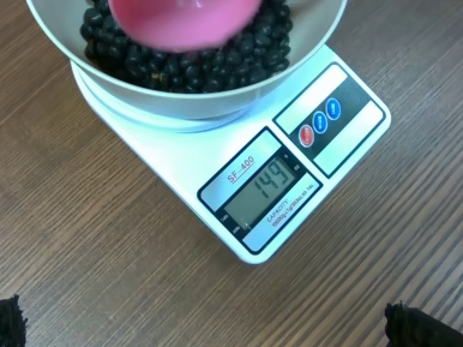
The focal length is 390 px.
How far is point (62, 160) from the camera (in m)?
0.270
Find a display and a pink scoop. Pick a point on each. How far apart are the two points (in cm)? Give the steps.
Display: at (257, 196), depth ~ 25.3 cm
Pink scoop: at (182, 9), depth ~ 21.2 cm
Gap across the image ~ 11.3 cm
Depth gap = 25.3 - 21.2 = 4.1 cm
Distance = sqrt(gap across the image**2 + depth gap**2) = sqrt(11.3**2 + 4.1**2) = 12.0 cm
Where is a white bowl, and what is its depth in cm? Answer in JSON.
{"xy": [182, 105], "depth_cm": 18.8}
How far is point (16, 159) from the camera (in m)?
0.268
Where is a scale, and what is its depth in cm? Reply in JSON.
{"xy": [252, 165], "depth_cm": 25.6}
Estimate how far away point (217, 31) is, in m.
0.219
